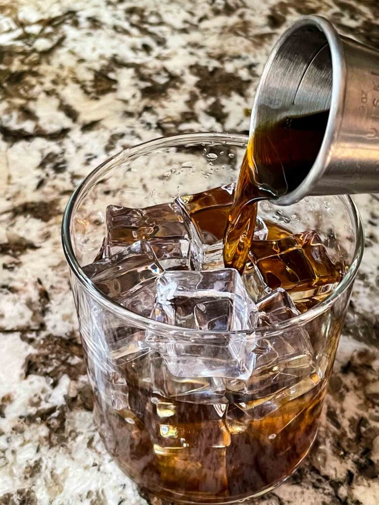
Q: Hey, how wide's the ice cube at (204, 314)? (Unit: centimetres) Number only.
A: 3.0
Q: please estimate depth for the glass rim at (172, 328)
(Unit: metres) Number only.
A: 0.252
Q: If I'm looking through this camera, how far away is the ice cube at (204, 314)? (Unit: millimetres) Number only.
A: 274
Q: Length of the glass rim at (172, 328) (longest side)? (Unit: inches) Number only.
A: 3.2
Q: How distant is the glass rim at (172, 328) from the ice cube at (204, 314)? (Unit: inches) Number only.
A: 0.9
